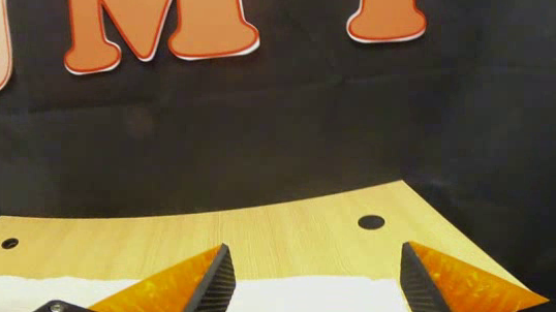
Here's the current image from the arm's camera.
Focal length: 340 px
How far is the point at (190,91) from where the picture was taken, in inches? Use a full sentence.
In this image, the depth of the point at (190,91) is roughly 21.1 inches.
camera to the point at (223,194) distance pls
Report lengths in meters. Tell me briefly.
The depth of the point at (223,194) is 0.679 meters.
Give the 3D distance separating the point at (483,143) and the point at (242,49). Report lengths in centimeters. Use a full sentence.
The direct distance between the point at (483,143) and the point at (242,49) works out to 58.8 centimeters.
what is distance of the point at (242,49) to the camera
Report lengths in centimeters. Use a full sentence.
The distance from the camera to the point at (242,49) is 50.5 centimeters.
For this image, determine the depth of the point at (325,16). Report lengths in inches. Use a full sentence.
Looking through the camera, the point at (325,16) is about 19.3 inches away.
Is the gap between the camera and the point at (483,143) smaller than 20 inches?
Nope
